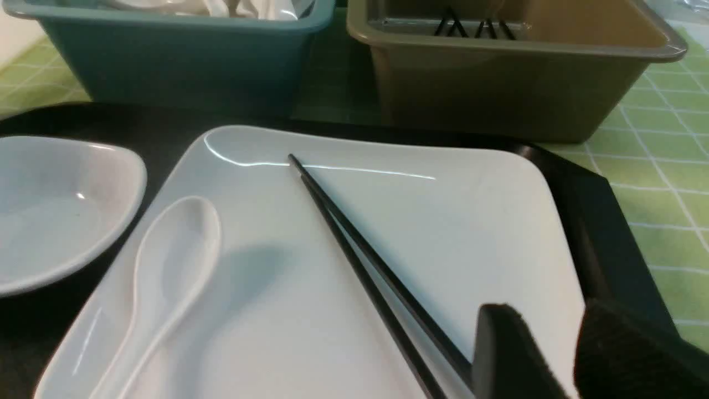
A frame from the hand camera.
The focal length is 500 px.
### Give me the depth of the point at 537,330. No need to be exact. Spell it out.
twenty-six centimetres

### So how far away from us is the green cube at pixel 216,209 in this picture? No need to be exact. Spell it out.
can't see any green cube

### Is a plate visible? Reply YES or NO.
YES

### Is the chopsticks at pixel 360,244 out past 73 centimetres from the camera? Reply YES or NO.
NO

